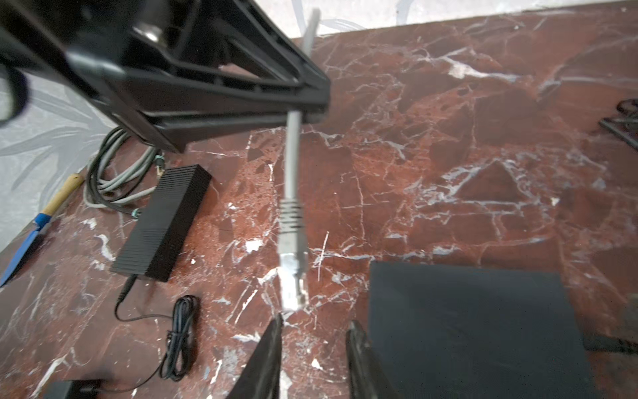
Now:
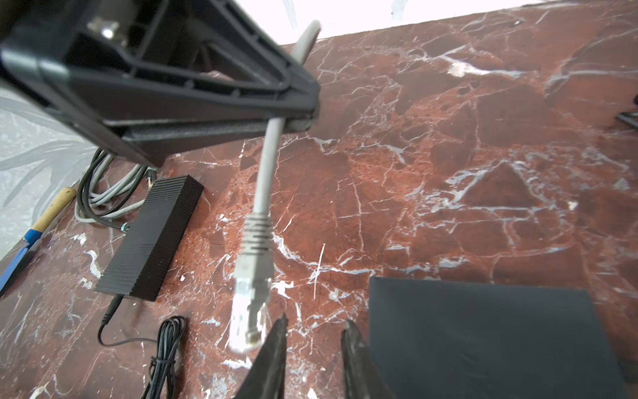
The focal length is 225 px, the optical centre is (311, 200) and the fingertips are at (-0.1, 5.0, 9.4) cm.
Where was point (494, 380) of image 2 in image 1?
[475, 347]
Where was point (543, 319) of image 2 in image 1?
[520, 297]
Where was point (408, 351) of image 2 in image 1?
[402, 324]
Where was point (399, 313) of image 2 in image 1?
[395, 292]
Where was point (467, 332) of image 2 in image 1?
[454, 308]
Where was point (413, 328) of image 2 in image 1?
[408, 305]
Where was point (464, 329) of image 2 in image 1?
[451, 305]
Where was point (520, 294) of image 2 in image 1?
[502, 276]
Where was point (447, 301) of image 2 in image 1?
[438, 281]
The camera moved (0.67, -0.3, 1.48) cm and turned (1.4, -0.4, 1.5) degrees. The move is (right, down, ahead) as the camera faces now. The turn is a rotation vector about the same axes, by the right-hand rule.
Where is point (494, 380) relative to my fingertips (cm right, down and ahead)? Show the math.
In image 1: (475, 347)
Lens distortion: small
Corrected for the turn = (475, 347) rotated by (-1.4, 0.4, -1.5) degrees = (484, 351)
Disparity in y = 351 - 380 = -29 px
Pixels from centre = 351 - 200 = 151 px
Depth = (focal length · move down - pixels from centre · move ahead) / disparity = (225 · (-0.3) - 151 · 1.48) / (-29) = (-67.5 - 223.48) / (-29) = -290.98 / (-29) = 10.0 cm
Right of the camera ≈ 8.2 cm
Down from the camera ≈ 7.5 cm
Offset = (right, down, depth) - fingertips = (8.2, 7.5, 10.0) - (-0.1, 5.0, 9.4) = (8.3, 2.5, 0.6) cm
Between the fingers? no
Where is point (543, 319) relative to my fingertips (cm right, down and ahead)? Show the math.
In image 1: (520, 297)
Lens distortion: small
Corrected for the turn = (520, 297) rotated by (-1.4, 0.4, -1.5) degrees = (528, 299)
Disparity in y = 299 - 319 = -20 px
Pixels from centre = 299 - 200 = 99 px
Depth = (focal length · move down - pixels from centre · move ahead) / disparity = (225 · (-0.3) - 99 · 1.48) / (-20) = (-67.5 - 146.52) / (-20) = -214.02 / (-20) = 10.7 cm
Right of the camera ≈ 11.1 cm
Down from the camera ≈ 5.3 cm
Offset = (right, down, depth) - fingertips = (11.1, 5.3, 10.7) - (-0.1, 5.0, 9.4) = (11.2, 0.3, 1.3) cm
Between the fingers? no
